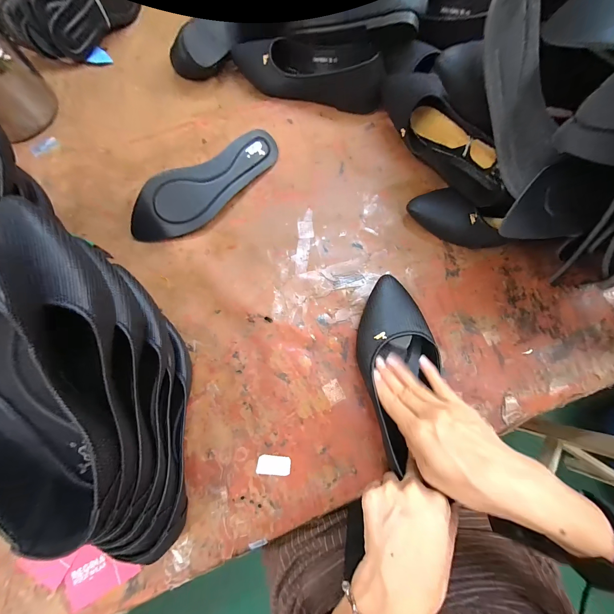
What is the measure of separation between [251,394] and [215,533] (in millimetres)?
156

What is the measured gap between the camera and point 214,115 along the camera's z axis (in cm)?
46.0

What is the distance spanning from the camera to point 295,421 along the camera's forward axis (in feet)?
1.14

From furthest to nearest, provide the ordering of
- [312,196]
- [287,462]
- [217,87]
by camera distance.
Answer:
[217,87], [312,196], [287,462]

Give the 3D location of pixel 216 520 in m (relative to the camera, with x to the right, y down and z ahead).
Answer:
(-0.105, 0.247, 0.319)

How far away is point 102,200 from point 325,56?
0.42m

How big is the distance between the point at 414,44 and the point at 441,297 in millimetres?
376

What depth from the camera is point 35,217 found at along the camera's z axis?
202mm

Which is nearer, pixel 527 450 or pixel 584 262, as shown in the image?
pixel 584 262

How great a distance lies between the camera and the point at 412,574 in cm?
22.0

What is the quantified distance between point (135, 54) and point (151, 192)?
0.35m

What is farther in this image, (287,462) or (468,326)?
(468,326)

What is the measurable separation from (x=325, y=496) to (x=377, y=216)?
0.38m

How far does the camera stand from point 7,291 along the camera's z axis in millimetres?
166

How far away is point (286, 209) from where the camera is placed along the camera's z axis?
0.42m

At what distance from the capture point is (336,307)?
0.38 m

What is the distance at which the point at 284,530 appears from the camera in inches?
12.41

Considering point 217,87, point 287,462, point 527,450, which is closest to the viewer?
point 287,462

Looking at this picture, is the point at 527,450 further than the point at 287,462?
Yes

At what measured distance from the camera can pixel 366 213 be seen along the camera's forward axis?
42.0 cm

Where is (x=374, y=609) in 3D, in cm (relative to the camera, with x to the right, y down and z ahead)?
(5.1, 23.0, 21.0)

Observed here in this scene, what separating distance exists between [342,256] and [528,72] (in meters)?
0.27

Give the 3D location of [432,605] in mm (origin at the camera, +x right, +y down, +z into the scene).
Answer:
(96, 229, 211)
